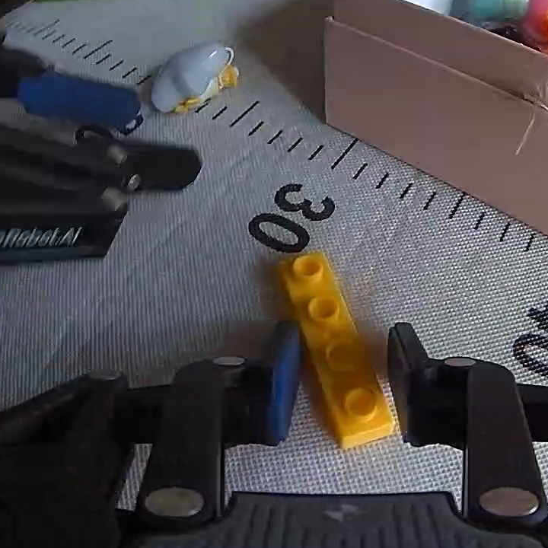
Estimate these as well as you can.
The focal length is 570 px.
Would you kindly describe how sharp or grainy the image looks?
Somewhat soft and grainy
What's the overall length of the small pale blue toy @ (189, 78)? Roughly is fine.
43 millimeters
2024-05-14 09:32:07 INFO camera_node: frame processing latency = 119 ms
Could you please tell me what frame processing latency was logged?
The logged frame processing latency was 119 ms.
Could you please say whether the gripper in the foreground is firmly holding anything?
No, its jaws are open on either side of a yellow toy brick, which doesn't appear to be firmly held.
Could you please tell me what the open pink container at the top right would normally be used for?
Storing or holding small items
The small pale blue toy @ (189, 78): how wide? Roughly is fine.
26 millimeters
